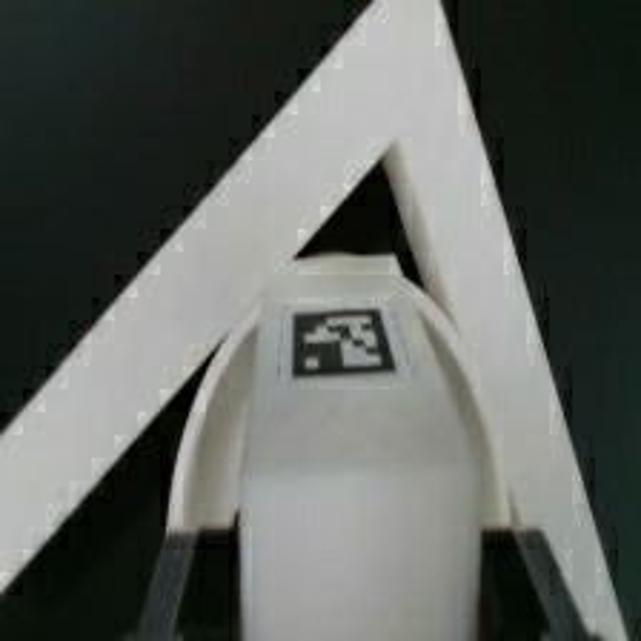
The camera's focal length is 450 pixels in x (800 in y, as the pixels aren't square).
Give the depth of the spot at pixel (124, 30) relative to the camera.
about 14.0 cm
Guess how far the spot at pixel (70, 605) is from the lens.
about 16.0 cm
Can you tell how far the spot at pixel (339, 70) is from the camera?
about 11.8 cm
